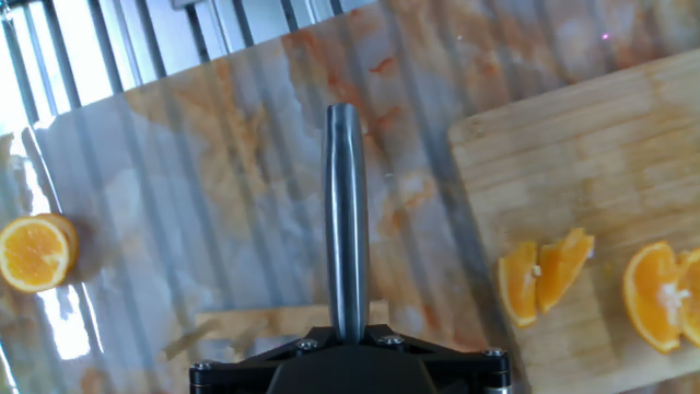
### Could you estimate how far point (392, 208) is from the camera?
Approximately 41.6 cm.

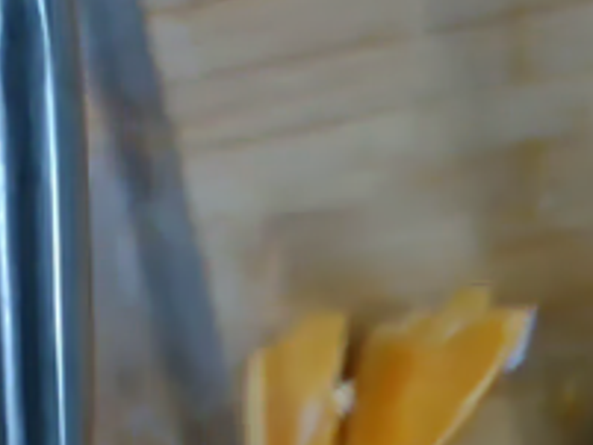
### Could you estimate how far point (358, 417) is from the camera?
Approximately 34.8 cm.

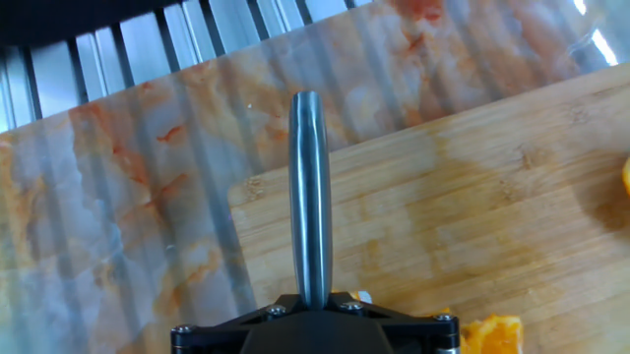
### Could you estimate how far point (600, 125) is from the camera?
Approximately 33.6 cm.

